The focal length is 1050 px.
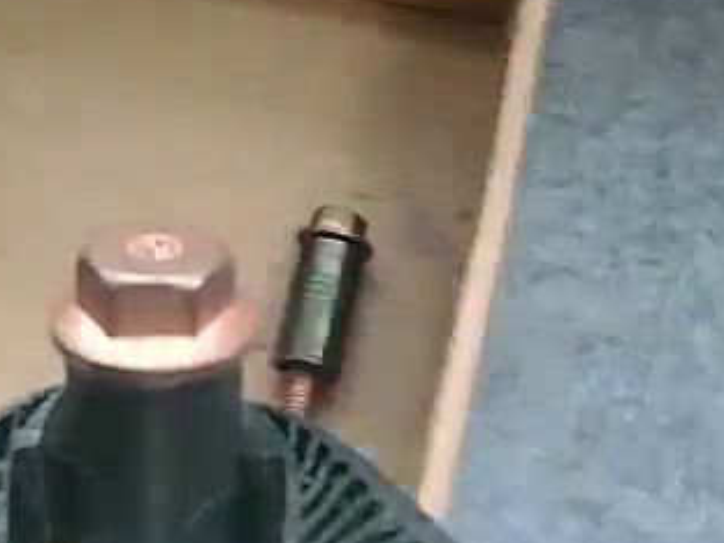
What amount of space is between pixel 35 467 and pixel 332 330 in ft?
0.553

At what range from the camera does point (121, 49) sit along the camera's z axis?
34.3cm

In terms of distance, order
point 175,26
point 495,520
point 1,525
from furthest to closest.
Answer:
point 175,26 → point 495,520 → point 1,525

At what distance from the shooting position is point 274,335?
0.979ft

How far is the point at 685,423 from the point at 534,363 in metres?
0.040

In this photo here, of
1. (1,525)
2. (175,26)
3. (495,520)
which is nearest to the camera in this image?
(1,525)

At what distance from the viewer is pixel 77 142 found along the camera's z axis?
12.96 inches

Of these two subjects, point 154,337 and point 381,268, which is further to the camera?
point 381,268

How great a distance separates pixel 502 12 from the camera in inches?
13.10

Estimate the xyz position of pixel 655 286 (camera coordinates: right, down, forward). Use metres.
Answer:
(0.081, 0.004, 0.306)

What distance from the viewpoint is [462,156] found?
0.326 m

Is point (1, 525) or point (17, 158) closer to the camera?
point (1, 525)

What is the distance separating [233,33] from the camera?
0.345 meters

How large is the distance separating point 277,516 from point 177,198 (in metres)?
0.217

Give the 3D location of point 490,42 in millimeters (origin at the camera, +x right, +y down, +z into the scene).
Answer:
(41, -73, 341)

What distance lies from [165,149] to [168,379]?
233mm

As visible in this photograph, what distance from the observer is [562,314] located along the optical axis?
303mm

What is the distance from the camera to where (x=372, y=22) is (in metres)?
0.345

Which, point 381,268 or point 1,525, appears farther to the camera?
point 381,268

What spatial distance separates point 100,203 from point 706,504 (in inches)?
7.39

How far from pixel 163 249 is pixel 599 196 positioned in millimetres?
228

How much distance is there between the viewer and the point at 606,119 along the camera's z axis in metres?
0.329

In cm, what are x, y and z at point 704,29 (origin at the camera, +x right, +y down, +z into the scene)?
(10.7, -7.7, 34.3)
